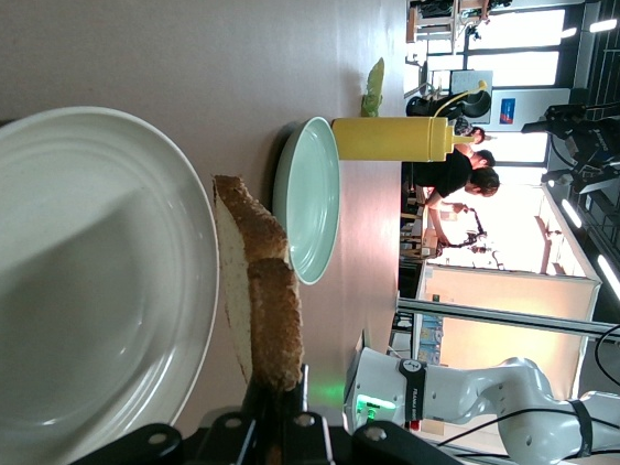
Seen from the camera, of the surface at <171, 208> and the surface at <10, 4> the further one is the surface at <171, 208>.
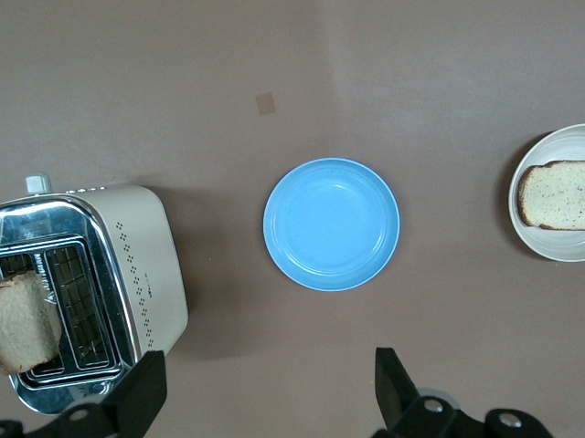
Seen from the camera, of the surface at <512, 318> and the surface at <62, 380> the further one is the surface at <512, 318>.
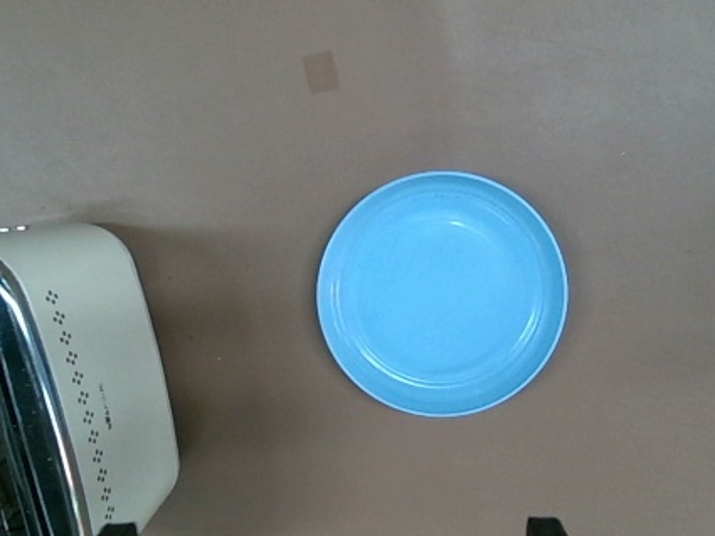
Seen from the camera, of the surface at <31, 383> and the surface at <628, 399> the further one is the surface at <628, 399>.
